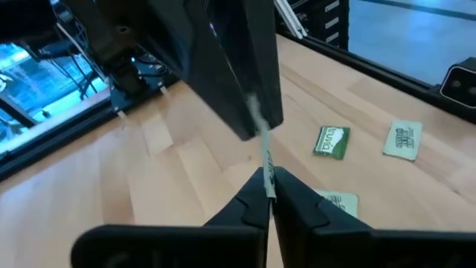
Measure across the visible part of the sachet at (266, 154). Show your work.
True size ≈ 4.3 cm
Opposite edges: (253, 93), (276, 201)
Size in pixels = √((276 - 253)² + (201 - 93)²) = 110 px
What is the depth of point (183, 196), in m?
0.340
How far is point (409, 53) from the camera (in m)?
1.650
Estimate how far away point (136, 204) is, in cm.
35.7
